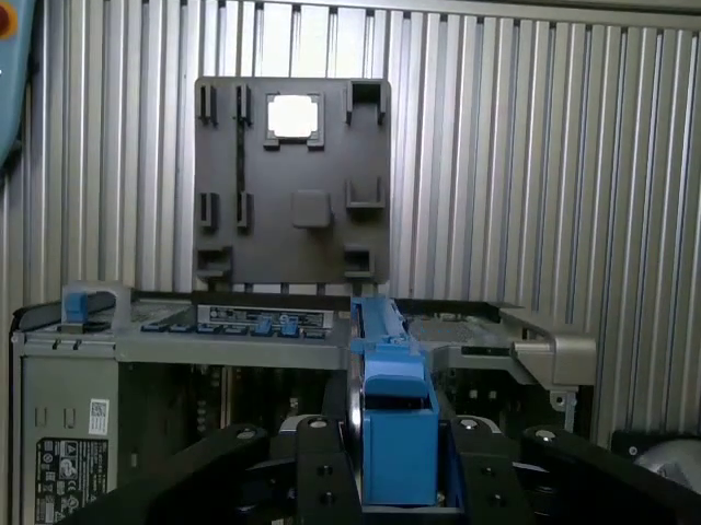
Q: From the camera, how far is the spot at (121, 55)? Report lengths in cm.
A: 45 centimeters
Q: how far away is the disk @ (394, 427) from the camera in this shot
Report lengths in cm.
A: 12 centimeters
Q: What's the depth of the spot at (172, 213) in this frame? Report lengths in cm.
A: 46 centimeters
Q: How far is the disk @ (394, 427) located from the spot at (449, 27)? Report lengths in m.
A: 0.47 meters
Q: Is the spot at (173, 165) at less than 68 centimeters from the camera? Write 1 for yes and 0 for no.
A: 1
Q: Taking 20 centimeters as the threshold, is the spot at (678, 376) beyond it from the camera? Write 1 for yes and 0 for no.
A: 1
